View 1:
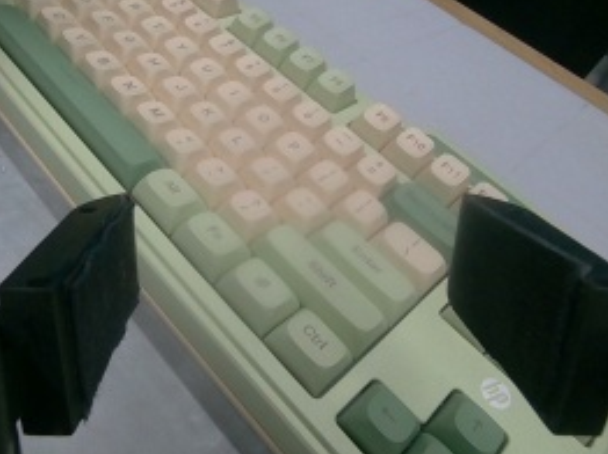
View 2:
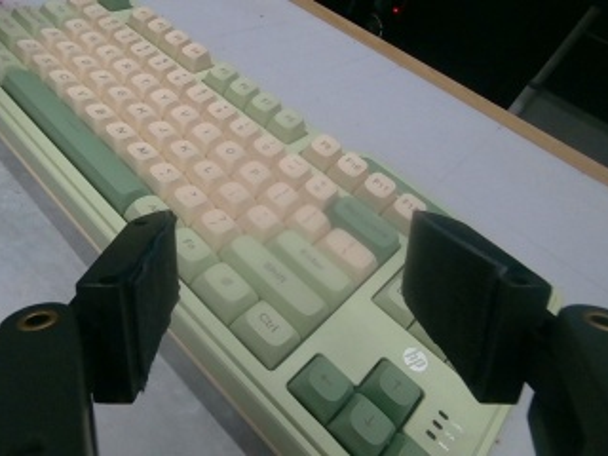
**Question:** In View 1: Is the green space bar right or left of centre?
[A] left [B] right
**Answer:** A

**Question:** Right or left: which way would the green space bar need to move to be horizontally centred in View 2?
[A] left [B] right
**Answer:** B

